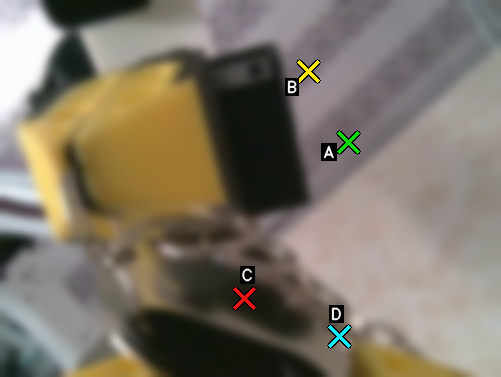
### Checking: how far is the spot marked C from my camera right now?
about 7.5 centimetres

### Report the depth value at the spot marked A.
about 75.6 centimetres

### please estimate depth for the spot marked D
about 8.0 centimetres

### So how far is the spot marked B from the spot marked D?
about 68.4 centimetres

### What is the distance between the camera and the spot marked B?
about 71.5 centimetres

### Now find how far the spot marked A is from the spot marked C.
about 71.4 centimetres

